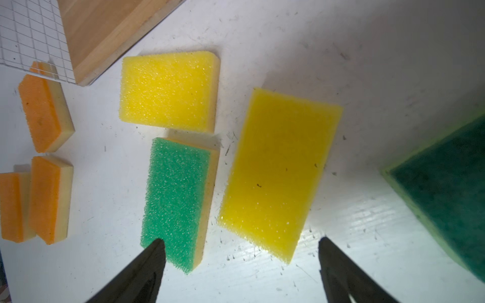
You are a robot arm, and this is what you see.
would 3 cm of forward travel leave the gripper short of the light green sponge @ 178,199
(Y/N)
Y
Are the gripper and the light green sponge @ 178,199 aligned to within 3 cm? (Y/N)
N
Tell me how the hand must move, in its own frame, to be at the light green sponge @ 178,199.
left: 6.1 cm, then down: 3.0 cm, then forward: 6.8 cm
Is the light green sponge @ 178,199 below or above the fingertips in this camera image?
above
